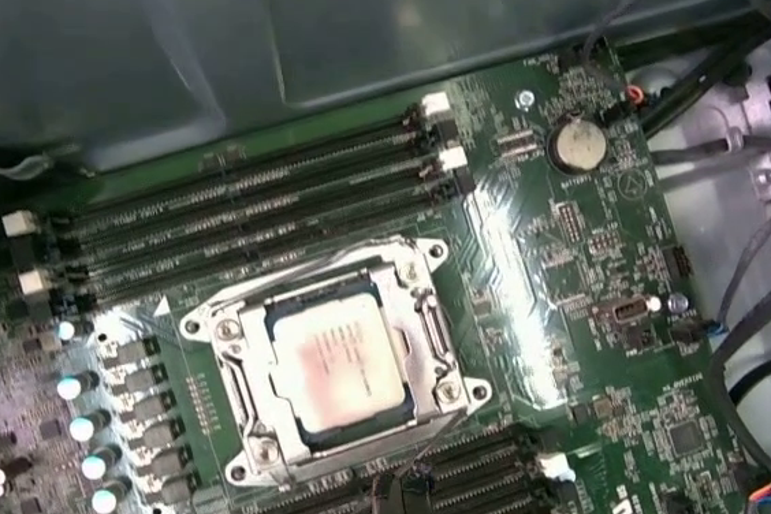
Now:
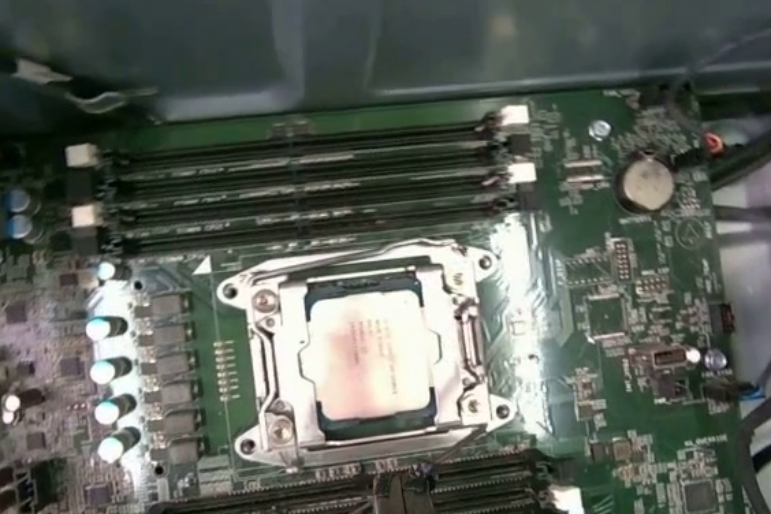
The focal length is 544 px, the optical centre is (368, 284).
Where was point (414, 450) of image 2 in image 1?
[401, 446]
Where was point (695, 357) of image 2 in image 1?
[655, 305]
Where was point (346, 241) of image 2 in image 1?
[296, 256]
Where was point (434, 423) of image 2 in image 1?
[413, 416]
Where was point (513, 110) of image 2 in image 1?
[433, 98]
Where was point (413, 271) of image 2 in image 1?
[366, 273]
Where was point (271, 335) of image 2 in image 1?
[239, 362]
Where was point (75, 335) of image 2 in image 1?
[49, 398]
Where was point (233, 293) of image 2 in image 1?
[195, 327]
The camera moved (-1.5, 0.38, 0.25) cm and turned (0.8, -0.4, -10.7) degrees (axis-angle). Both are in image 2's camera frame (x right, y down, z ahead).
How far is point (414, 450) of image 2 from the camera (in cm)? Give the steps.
Match in image 1: (401, 446)
Lens distortion: small
With the camera's turn undone = (401, 446) rotated by (-0.8, 0.4, 10.7) degrees = (373, 458)
Disparity in x = 373 - 414 = -41 px
Pixels from centre = 373 - 368 = 5 px
Depth = (focal length * move right - pixels from centre * move ahead) / disparity = (544 * (-1.5) - 5 * 0.25) / (-41) = (-816 - 1.25) / (-41) = -817.25 / (-41) = 19.9 cm
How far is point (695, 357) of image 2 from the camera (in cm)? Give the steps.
Match in image 1: (655, 305)
Lens distortion: small
With the camera's turn undone = (655, 305) rotated by (-0.8, 0.4, 10.7) degrees = (651, 366)
Disparity in x = 651 - 695 = -44 px
Pixels from centre = 651 - 368 = 283 px
Depth = (focal length * move right - pixels from centre * move ahead) / disparity = (544 * (-1.5) - 283 * 0.25) / (-44) = (-816 - 70.75) / (-44) = -886.75 / (-44) = 20.2 cm
